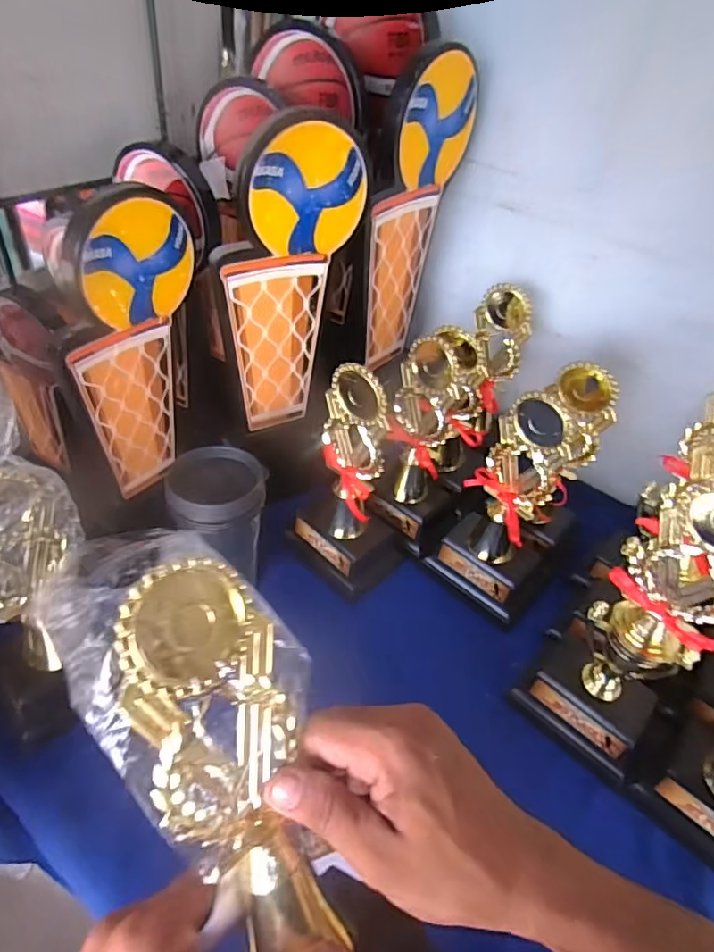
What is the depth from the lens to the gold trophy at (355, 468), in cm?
56.5
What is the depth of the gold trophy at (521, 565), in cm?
56.8
